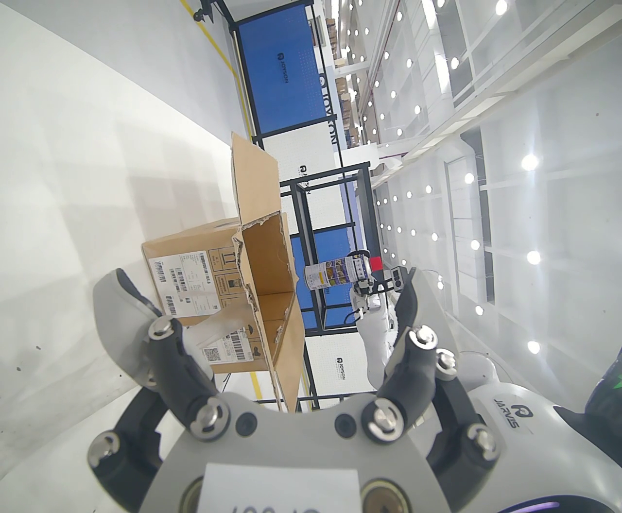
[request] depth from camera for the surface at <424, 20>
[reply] The surface at <424, 20> sits about 136.3in away.
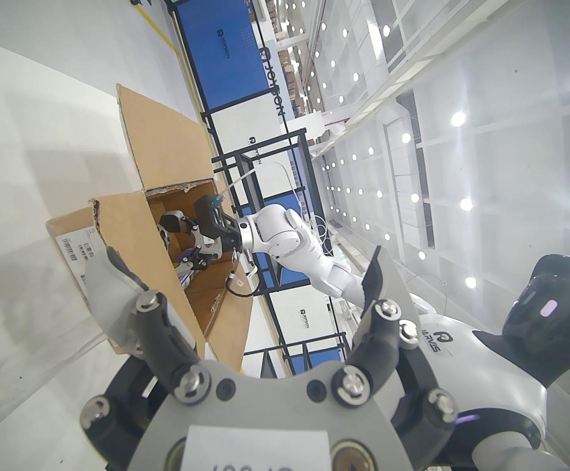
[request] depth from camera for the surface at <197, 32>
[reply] The surface at <197, 32> sits about 108.2in away.
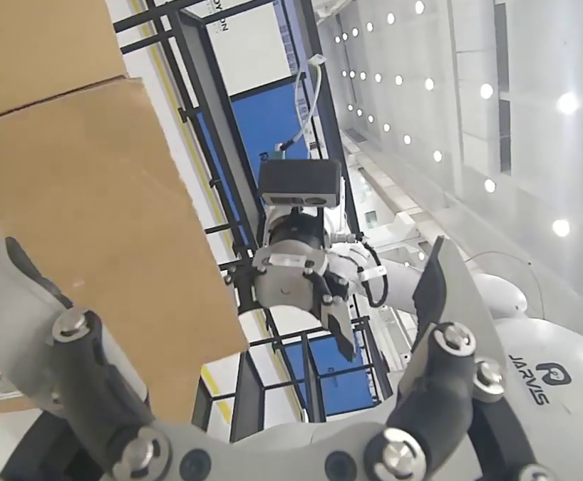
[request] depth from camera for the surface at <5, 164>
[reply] The surface at <5, 164> sits about 7.6in away.
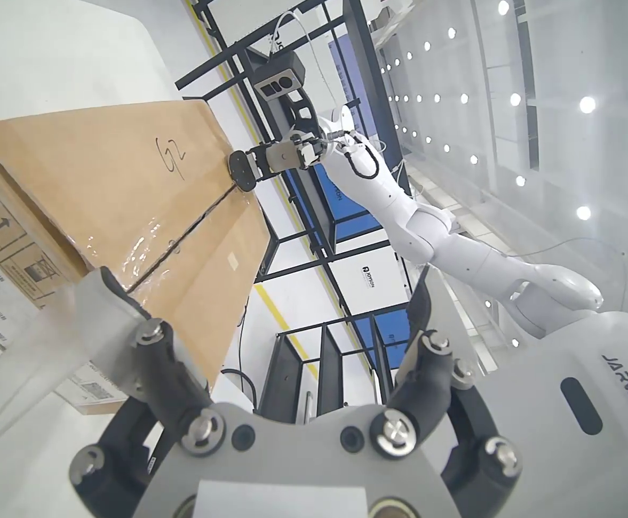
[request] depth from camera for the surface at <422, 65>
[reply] The surface at <422, 65> sits about 188.1in away.
